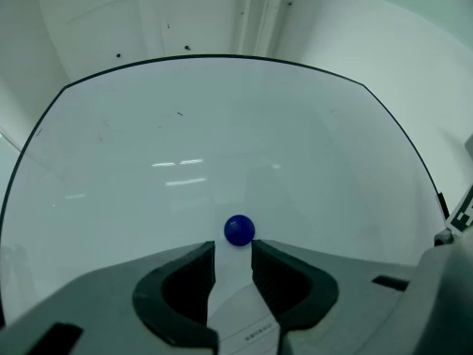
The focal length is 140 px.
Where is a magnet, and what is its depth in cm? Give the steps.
Pixel: (239, 229)
Opposite edges: (239, 214), (239, 245)
Size in the image = 245 - 214 = 31 px
Real size ≈ 2.8 cm
Depth = focal length · real size / size in the image = 140 · 2.8 / 31 = 12.6 cm
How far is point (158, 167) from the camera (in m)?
0.155
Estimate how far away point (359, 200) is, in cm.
16.0
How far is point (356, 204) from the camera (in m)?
0.157
